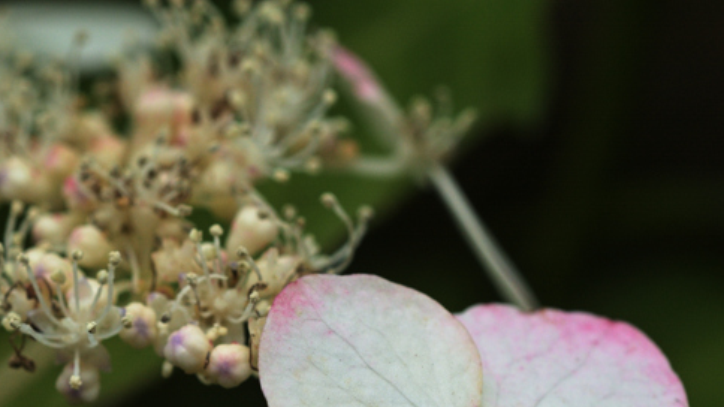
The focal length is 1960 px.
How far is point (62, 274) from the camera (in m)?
0.11
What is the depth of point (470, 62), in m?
0.15
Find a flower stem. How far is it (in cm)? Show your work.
Pixel: (482, 241)
Edges: (431, 166), (530, 310)
Span in the image = √((530 - 431)² + (310 - 166)²) = 175 px
Physical span ≈ 1.1 cm
Distance from the camera = focal length × physical span / span in the image = 1960 × 1.1 / 175 = 12.3 cm
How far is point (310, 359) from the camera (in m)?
0.10
